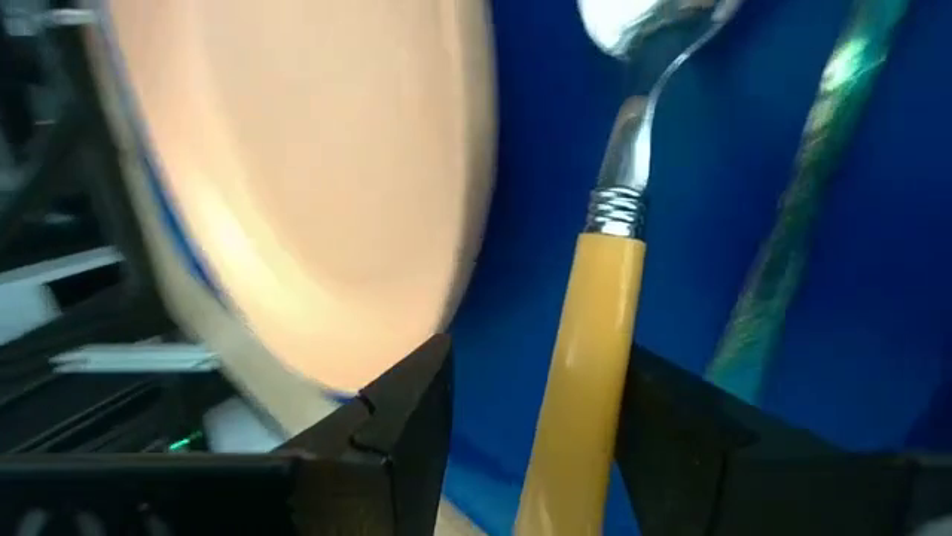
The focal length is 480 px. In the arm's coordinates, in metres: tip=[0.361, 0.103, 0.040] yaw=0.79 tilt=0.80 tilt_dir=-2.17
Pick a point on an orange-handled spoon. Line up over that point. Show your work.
Orange-handled spoon: pixel (601, 320)
Spot straight below the gripper: (631, 283)
Error right in the picture ≈ 0.018 m, after correcting for the viewing angle (in raw pixels, the point is left of the landing spot)
Error up in the picture ≈ 0.020 m, after correcting for the viewing angle (in raw pixels, the point is below the landing spot)
Picture right, in the arm's axes = (cos(yaw), sin(yaw)) = (cos(0.79), sin(0.79)) = (0.704, 0.710)
Picture up, in the arm's axes = (-sin(yaw), cos(yaw)) = (-0.710, 0.704)
Move = error right × picture right + error up × picture up = 0.018 × (0.704, 0.710) + 0.020 × (-0.710, 0.704) = (-0.002, 0.027) m
Target = tip + move = (0.361, 0.103) + (-0.002, 0.027) = (0.359, 0.130) m
Length of the move = √((-0.002)² + 0.027²) = 0.027 m
Already lined up (within 0.02 m)? 0.027 ≥ 0.02, so no
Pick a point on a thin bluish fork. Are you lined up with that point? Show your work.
Thin bluish fork: pixel (805, 194)
Spot straight below the gripper: (631, 283)
Error right in the picture ≈ 0.034 m
Error up in the picture ≈ 0.035 m
Picture right, in the arm's axes = (cos(yaw), sin(yaw)) = (cos(0.79), sin(0.79)) = (0.704, 0.710)
Picture up, in the arm's axes = (-sin(yaw), cos(yaw)) = (-0.710, 0.704)
Move = error right × picture right + error up × picture up = 0.034 × (0.704, 0.710) + 0.035 × (-0.710, 0.704) = (-0.001, 0.049) m
Target = tip + move = (0.361, 0.103) + (-0.001, 0.049) = (0.360, 0.152) m
Length of the move = √((-0.001)² + 0.049²) = 0.049 m
Lined up (within 0.02 m)? 0.049 ≥ 0.02, so no
